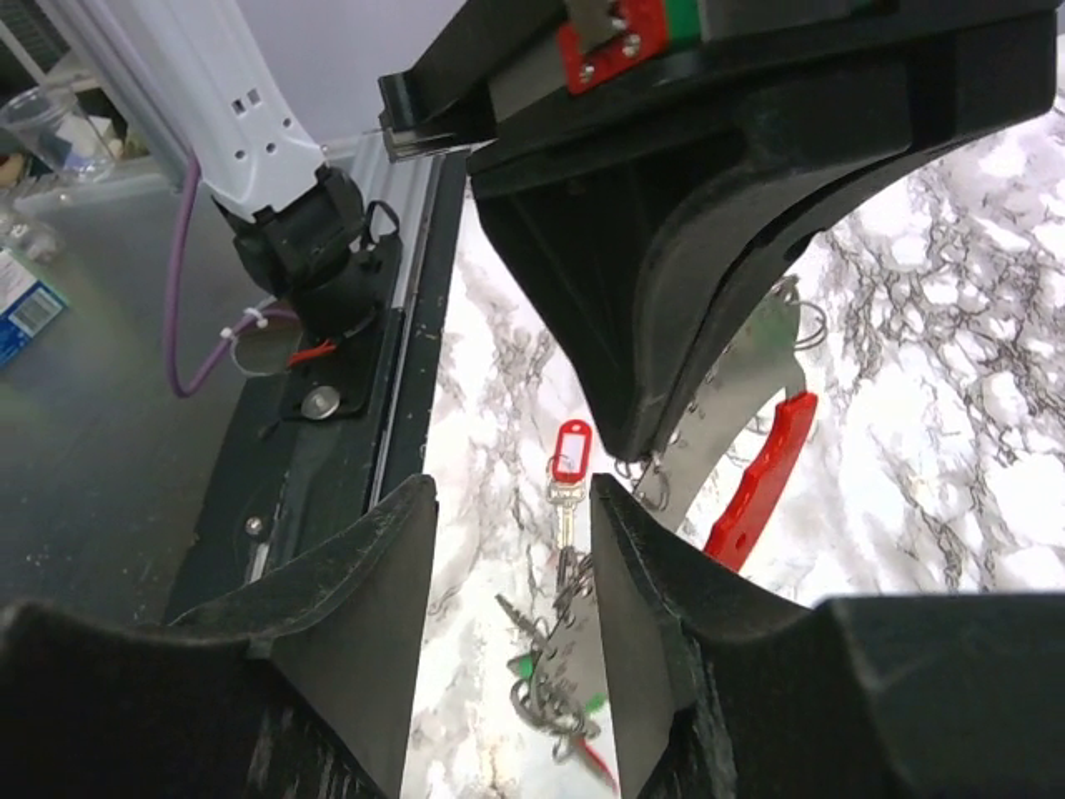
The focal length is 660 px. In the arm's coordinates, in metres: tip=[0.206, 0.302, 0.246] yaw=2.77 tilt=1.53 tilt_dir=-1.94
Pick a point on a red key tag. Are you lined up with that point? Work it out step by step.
Red key tag: pixel (571, 456)
Spot straight below the gripper: (602, 717)
Gap right in the picture ≈ -0.009 m
Gap up in the picture ≈ 0.158 m
Picture right, in the arm's axes = (cos(yaw), sin(yaw)) = (cos(2.77), sin(2.77)) = (-0.932, 0.363)
Picture up, in the arm's axes = (-sin(yaw), cos(yaw)) = (-0.363, -0.932)
Move = gap right × picture right + gap up × picture up = -0.009 × (-0.932, 0.363) + 0.158 × (-0.363, -0.932) = (-0.049, -0.151) m
Target = tip + move = (0.206, 0.302) + (-0.049, -0.151) = (0.157, 0.151) m
Distance to move = √((-0.049)² + (-0.151)²) = 0.159 m
Lined up (within 0.02 m)? 0.159 ≥ 0.02, so no
